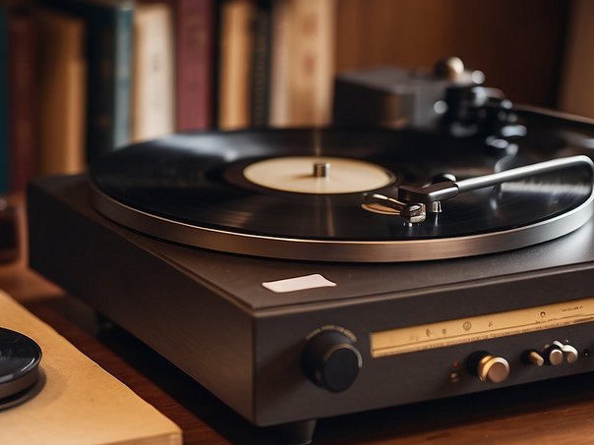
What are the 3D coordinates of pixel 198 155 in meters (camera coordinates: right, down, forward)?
(-0.09, -0.06, 1.24)

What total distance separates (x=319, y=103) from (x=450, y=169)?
56cm

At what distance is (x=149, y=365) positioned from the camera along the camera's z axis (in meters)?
1.12

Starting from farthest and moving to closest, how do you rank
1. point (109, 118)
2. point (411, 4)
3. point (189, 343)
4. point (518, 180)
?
point (411, 4), point (109, 118), point (518, 180), point (189, 343)

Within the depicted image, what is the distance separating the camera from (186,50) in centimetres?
163

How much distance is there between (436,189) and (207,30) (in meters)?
0.69

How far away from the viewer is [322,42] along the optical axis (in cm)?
172

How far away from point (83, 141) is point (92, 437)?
0.75 meters

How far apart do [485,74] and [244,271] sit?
3.74 ft

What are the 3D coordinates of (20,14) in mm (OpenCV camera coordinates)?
(-328, -247, 1634)

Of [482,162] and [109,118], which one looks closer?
[482,162]

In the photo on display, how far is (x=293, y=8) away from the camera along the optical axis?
66.7 inches

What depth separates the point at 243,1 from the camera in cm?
165

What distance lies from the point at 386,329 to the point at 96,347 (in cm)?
33

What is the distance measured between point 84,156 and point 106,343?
0.49m

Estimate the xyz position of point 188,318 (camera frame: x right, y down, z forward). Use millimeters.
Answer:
(-76, 68, 969)

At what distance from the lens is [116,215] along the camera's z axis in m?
1.08

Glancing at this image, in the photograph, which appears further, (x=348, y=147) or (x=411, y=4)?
(x=411, y=4)

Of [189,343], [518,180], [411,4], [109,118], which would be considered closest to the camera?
[189,343]

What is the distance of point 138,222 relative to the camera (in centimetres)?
105

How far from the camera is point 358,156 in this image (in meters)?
1.27

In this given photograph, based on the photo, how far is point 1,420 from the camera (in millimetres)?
926

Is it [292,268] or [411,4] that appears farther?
[411,4]
